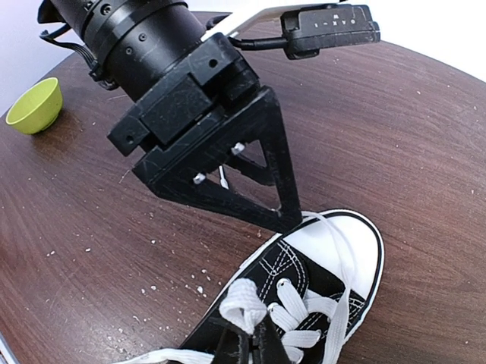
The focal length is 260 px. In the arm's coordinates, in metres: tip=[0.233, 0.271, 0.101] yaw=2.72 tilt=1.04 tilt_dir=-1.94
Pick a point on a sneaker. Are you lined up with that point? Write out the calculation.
Sneaker: pixel (296, 301)
Spot straight below the gripper: (262, 329)
Error right in the picture ~ 0.022 m
Error up in the picture ~ 0.013 m
Picture right, in the arm's axes = (cos(yaw), sin(yaw)) = (cos(2.72), sin(2.72)) = (-0.912, 0.409)
Picture up, in the arm's axes = (-sin(yaw), cos(yaw)) = (-0.409, -0.912)
Move = error right * picture right + error up * picture up = 0.022 * (-0.912, 0.409) + 0.013 * (-0.409, -0.912) = (-0.025, -0.003) m
Target = tip + move = (0.233, 0.271) + (-0.025, -0.003) = (0.208, 0.268) m
Length of the move = sqrt((-0.025)**2 + (-0.003)**2) = 0.025 m
Lined up (within 0.02 m)? 0.025 >= 0.02, so no
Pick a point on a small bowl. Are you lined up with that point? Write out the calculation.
Small bowl: pixel (38, 108)
Spot straight below the gripper: (262, 329)
Error right in the picture ~ -0.314 m
Error up in the picture ~ 0.248 m
Picture right, in the arm's axes = (cos(yaw), sin(yaw)) = (cos(2.72), sin(2.72)) = (-0.912, 0.409)
Picture up, in the arm's axes = (-sin(yaw), cos(yaw)) = (-0.409, -0.912)
Move = error right * picture right + error up * picture up = -0.314 * (-0.912, 0.409) + 0.248 * (-0.409, -0.912) = (0.185, -0.355) m
Target = tip + move = (0.233, 0.271) + (0.185, -0.355) = (0.418, -0.084) m
Length of the move = sqrt(0.185**2 + (-0.355)**2) = 0.400 m
Lined up (within 0.02 m)? 0.400 >= 0.02, so no
